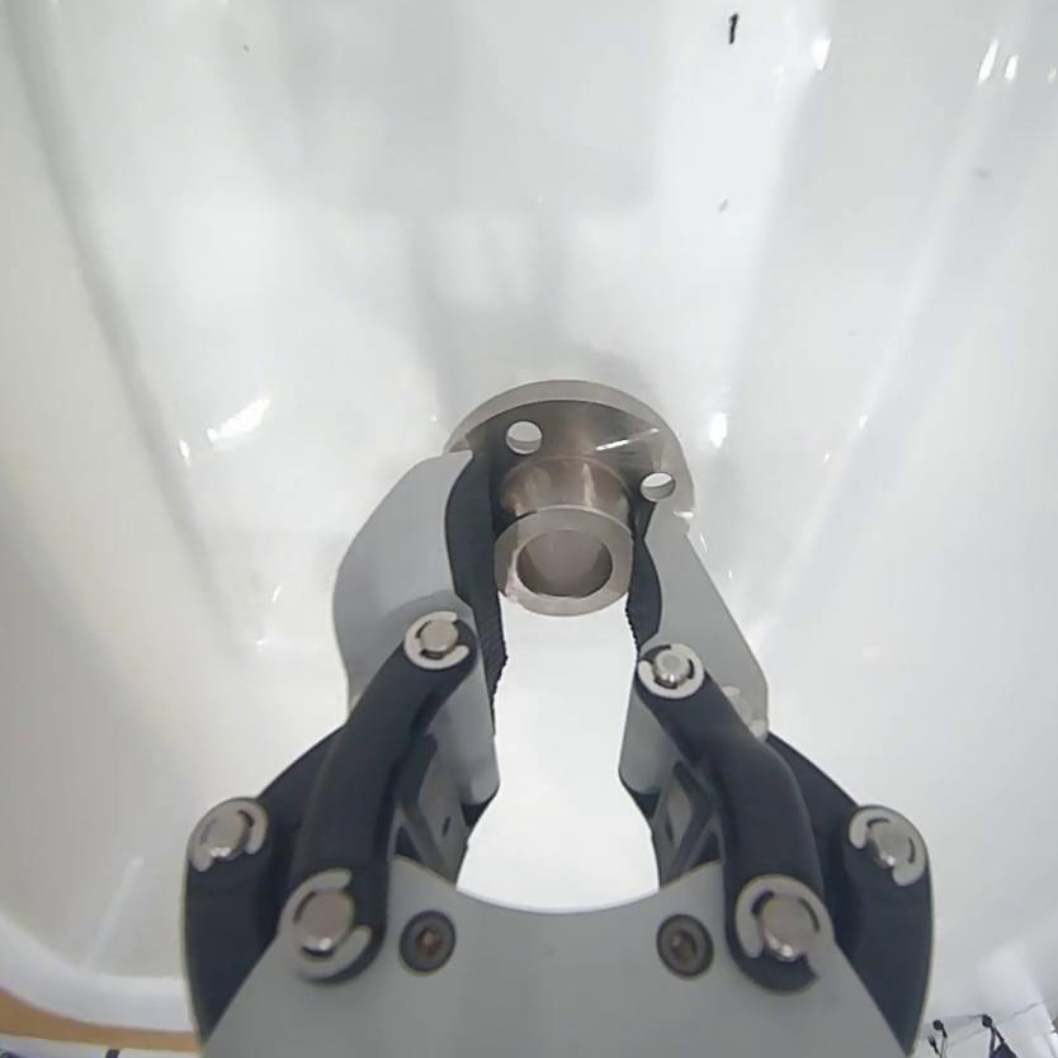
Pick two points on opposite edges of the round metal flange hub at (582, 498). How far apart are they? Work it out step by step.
True span ≈ 4.9 cm
Endpoints: (540, 383), (619, 597)
Span in the image = √((619 − 540)² + (597 − 383)²) = 228 px
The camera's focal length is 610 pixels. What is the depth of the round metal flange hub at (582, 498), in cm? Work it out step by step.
Depth = focal length × true span / span in the image = 610 × 4.9 / 228 = 13.1 cm
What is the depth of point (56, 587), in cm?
17.0
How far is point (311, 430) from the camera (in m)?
0.147
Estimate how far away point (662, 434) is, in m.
0.129
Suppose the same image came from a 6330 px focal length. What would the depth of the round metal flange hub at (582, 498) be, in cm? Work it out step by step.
Depth = focal length × true span / span in the image = 6330 × 4.9 / 228 = 136.0 cm
